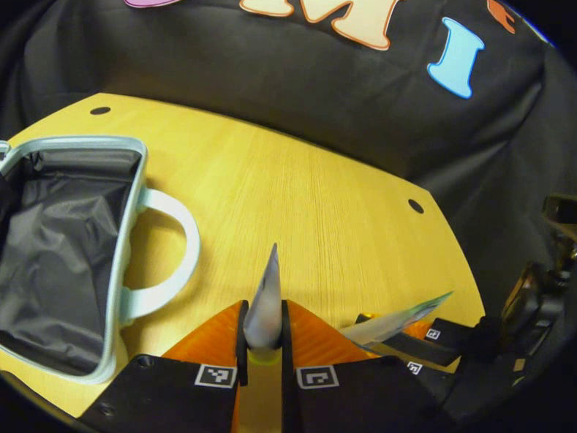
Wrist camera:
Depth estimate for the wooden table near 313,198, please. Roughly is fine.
16 inches
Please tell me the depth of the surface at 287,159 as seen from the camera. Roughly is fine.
19 inches
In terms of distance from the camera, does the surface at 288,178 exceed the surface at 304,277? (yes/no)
yes
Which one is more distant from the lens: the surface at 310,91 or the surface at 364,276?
the surface at 310,91
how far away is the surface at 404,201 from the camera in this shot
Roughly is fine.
22 inches
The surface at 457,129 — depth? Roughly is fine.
20 inches
